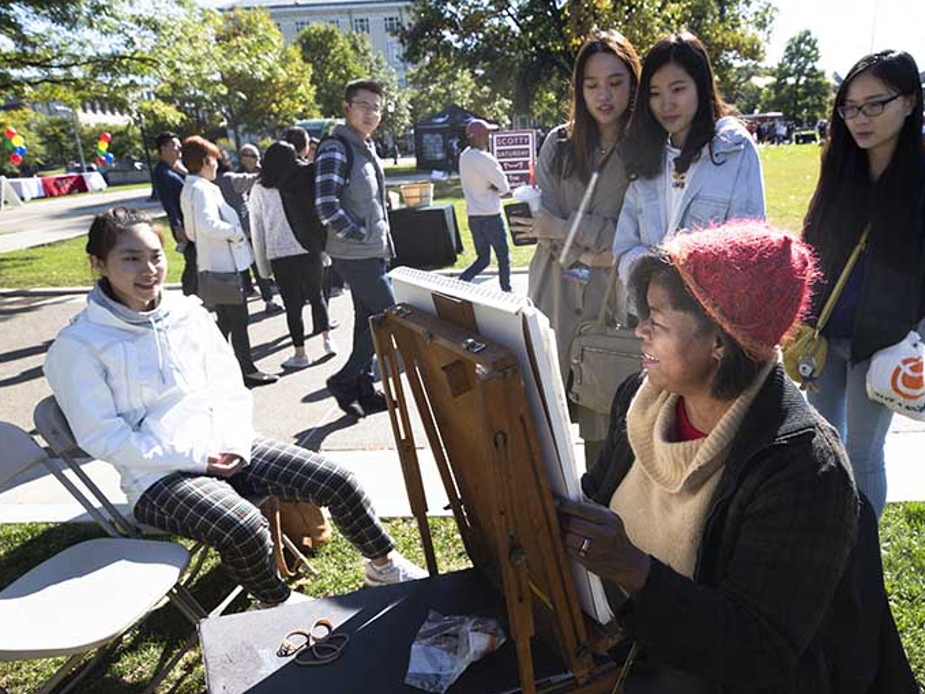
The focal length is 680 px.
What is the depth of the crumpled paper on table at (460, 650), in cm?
144.1
